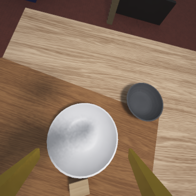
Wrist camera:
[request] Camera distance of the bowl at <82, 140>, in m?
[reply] ~0.240 m.
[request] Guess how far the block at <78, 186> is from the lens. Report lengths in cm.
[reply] ~20.0 cm.
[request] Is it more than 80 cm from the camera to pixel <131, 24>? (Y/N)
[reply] Y.
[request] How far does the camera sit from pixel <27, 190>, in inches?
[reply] ~8.0 in.
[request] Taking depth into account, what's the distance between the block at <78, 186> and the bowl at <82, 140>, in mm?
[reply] ~81 mm.
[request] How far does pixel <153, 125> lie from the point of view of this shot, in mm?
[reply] ~284 mm.
